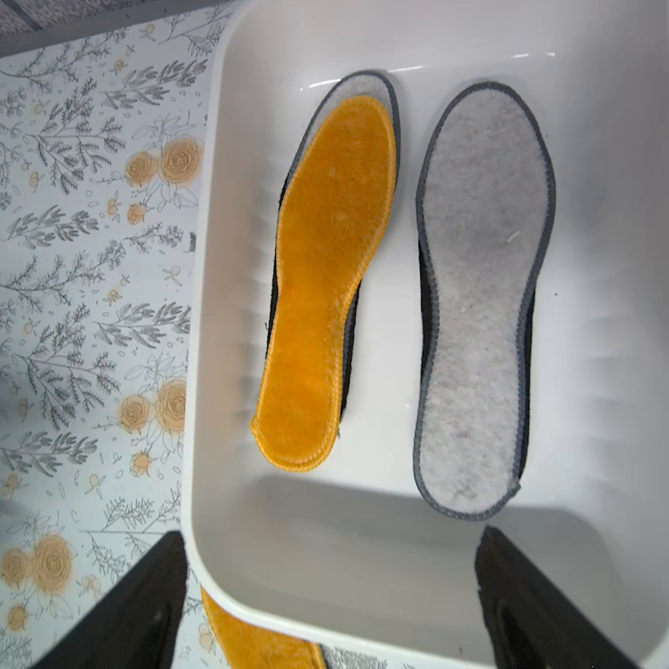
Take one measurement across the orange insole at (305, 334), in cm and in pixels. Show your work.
Actual size ≈ 23.8 cm
Endpoints: (275, 465), (362, 95)
Apparent size = √((362 − 275)² + (465 − 95)²) = 380 px
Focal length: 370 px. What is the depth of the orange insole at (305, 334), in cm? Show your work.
Depth = focal length × actual size / apparent size = 370 × 23.8 / 380 = 23.2 cm
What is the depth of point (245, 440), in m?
0.263
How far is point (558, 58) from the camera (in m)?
0.239
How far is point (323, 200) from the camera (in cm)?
25.2
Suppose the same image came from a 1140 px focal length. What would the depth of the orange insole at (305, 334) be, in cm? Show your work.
Depth = focal length × actual size / apparent size = 1140 × 23.8 / 380 = 71.4 cm
